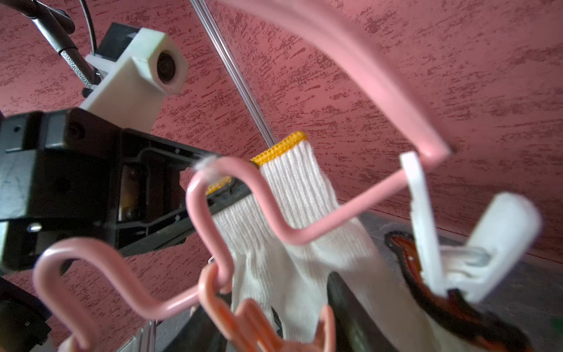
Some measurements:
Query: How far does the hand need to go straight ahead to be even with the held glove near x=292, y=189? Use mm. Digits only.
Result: 37
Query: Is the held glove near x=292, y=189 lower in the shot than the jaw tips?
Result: no
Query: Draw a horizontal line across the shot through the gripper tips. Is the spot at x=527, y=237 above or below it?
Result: above
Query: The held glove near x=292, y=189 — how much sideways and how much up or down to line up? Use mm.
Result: 8 right and 28 up
